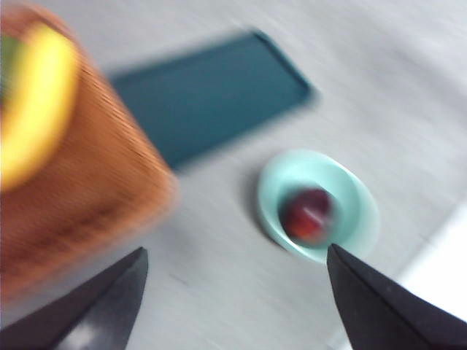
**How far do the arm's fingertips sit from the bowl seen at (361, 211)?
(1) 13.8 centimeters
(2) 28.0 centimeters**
2

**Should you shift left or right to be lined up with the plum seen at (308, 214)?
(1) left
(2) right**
2

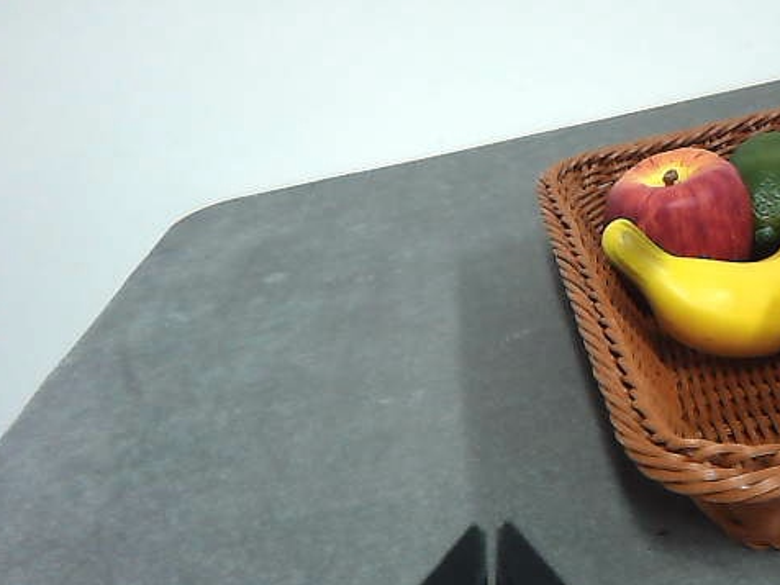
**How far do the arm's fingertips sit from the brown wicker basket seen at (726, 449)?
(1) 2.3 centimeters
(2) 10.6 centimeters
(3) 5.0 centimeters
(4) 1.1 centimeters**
2

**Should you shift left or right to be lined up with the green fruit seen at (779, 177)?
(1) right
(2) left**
1

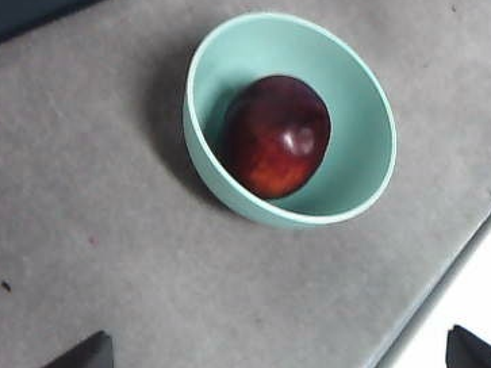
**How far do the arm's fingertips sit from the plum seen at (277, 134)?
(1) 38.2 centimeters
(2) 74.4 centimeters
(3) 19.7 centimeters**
3

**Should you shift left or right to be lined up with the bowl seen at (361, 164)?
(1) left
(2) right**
2

